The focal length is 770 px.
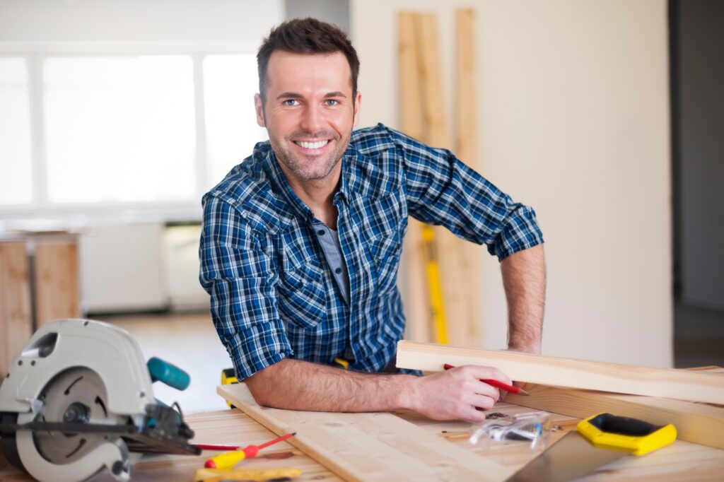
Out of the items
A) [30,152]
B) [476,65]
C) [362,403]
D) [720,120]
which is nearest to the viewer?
[362,403]

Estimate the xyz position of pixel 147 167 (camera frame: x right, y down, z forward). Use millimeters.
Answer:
(-2404, -820, 8609)

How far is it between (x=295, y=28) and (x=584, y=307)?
2.77 m

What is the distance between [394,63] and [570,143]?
1.02 m

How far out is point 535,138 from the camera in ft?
13.0

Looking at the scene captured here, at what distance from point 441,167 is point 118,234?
6336mm

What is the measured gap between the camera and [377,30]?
370 centimetres

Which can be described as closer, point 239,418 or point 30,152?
point 239,418

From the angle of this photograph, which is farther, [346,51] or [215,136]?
[215,136]

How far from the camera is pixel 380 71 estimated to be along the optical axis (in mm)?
3715

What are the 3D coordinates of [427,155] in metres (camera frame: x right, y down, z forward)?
(0.17, -0.23, 2.03)

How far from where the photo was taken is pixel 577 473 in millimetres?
1045

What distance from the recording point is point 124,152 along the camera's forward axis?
8.56 meters

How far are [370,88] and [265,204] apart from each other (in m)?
2.08

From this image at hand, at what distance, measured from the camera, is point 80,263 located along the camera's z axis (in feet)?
25.4

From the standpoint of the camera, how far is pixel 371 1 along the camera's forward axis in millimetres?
3684

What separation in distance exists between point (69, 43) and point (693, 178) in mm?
6506

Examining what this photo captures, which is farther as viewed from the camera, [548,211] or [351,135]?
[548,211]

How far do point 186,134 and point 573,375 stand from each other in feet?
25.7

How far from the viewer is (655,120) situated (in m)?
4.11

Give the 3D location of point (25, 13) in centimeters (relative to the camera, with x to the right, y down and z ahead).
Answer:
(-349, -237, 798)

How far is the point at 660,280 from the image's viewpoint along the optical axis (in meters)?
4.14

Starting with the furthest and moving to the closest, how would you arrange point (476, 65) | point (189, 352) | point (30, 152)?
1. point (30, 152)
2. point (189, 352)
3. point (476, 65)
